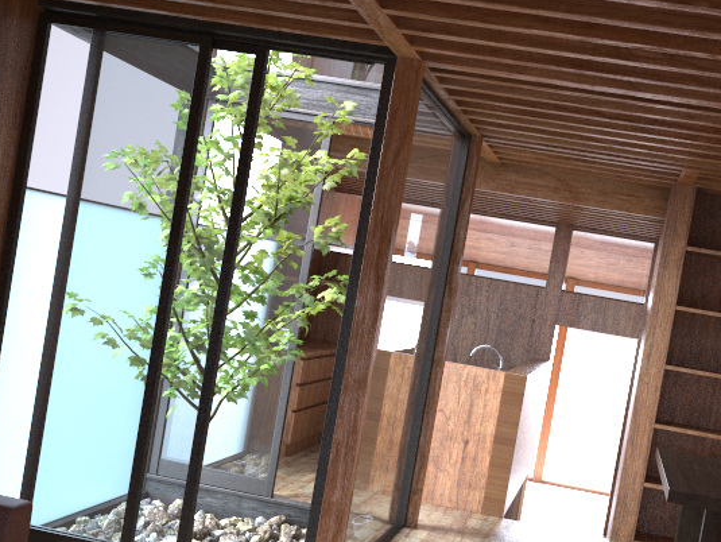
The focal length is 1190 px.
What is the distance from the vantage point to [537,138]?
21.7 feet

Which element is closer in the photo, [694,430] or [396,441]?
[396,441]

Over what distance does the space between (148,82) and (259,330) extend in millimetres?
1497

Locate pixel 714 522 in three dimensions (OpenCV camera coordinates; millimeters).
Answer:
(1556, 1103, 5113)

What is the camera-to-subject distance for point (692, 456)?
649 centimetres

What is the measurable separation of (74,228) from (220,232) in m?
0.63

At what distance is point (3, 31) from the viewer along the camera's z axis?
4.96 metres

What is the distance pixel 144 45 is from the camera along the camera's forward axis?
201 inches

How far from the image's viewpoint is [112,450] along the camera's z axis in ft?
16.7

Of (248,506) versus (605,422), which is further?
(605,422)

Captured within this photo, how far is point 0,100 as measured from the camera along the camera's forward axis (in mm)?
5017

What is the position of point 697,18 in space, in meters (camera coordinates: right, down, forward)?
(1.00, -0.75, 3.54)

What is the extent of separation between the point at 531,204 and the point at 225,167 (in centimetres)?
398

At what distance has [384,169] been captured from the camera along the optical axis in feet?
15.9

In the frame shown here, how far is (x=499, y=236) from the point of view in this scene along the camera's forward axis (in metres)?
10.2

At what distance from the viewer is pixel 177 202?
5.04 m

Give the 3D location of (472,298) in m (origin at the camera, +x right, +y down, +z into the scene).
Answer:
(0.96, 0.24, 10.19)

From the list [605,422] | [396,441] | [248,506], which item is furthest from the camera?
[605,422]

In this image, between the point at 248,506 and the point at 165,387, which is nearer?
the point at 165,387

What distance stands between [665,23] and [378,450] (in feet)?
9.42

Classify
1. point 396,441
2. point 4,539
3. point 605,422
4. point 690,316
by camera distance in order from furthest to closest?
point 605,422
point 690,316
point 396,441
point 4,539

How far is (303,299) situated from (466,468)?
2.29 metres

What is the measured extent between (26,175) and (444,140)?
6.87 feet
